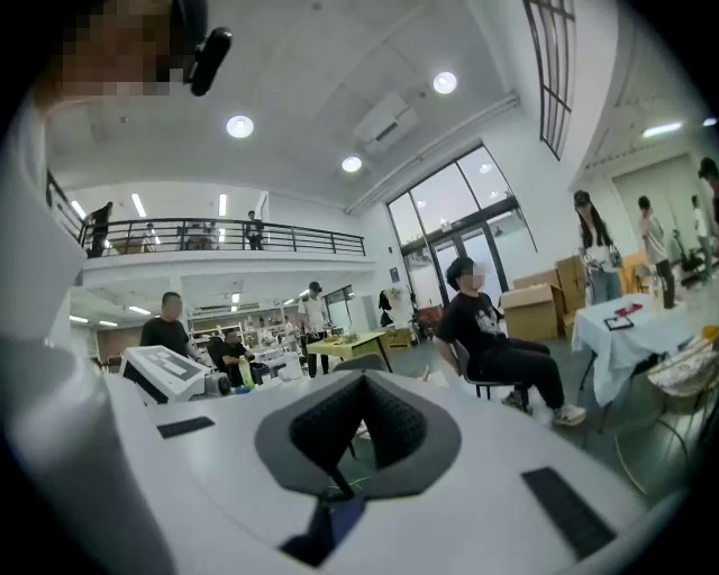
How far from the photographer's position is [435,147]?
338.7cm

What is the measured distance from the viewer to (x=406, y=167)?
403.1 cm

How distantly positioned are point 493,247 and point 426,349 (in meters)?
2.76

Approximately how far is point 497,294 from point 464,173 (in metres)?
3.12

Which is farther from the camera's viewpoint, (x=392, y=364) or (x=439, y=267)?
(x=439, y=267)

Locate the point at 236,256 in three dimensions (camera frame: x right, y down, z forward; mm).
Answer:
(-2462, -598, 2803)

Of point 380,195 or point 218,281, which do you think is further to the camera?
point 380,195

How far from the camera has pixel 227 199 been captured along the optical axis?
4.16 meters

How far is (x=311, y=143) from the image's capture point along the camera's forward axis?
11.042 ft

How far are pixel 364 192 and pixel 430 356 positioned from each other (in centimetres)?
503.5

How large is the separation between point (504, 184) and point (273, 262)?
549.3 centimetres

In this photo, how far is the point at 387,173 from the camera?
435.5cm

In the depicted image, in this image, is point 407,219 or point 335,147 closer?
point 335,147

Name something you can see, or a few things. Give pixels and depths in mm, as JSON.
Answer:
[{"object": "seated person", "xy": [494, 338], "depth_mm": 932}, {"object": "chair", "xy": [483, 384], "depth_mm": 884}]

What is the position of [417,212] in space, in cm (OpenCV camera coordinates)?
(157.9, -218.9, 459.4)

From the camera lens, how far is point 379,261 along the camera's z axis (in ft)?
17.65

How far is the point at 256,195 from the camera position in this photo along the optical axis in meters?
4.52

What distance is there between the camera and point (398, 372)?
8.059 ft
